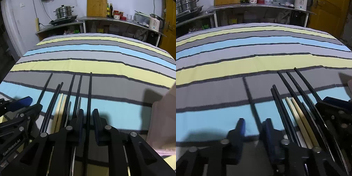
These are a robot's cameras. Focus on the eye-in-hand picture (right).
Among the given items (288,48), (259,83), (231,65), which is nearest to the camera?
(259,83)

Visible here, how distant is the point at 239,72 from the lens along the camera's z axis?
6.95 inches

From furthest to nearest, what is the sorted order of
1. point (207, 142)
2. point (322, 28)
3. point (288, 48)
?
point (322, 28)
point (288, 48)
point (207, 142)

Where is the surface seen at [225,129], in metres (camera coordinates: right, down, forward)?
(-0.046, 0.050, 0.114)

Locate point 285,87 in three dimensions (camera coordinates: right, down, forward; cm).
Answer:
(3.4, -0.1, 16.4)

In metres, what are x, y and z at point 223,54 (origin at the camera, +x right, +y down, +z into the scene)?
(-0.086, -0.073, 0.209)

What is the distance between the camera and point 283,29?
1.130 feet

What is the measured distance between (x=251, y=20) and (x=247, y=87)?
132.1cm

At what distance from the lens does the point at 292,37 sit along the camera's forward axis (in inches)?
11.80

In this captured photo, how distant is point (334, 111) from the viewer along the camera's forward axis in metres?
0.110

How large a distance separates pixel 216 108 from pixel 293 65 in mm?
157

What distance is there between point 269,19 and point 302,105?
1403 millimetres

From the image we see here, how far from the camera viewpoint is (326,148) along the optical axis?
10.4 centimetres

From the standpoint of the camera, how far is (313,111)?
0.456ft

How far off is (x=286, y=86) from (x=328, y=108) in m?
0.073

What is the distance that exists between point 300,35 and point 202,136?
386mm

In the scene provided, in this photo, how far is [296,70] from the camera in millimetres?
192

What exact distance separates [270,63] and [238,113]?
114 mm

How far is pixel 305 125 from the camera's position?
0.125 meters

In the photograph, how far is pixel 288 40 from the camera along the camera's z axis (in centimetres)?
27.8

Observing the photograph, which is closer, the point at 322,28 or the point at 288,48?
the point at 288,48

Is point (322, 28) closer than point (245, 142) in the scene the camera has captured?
No

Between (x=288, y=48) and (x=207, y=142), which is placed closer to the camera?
(x=207, y=142)
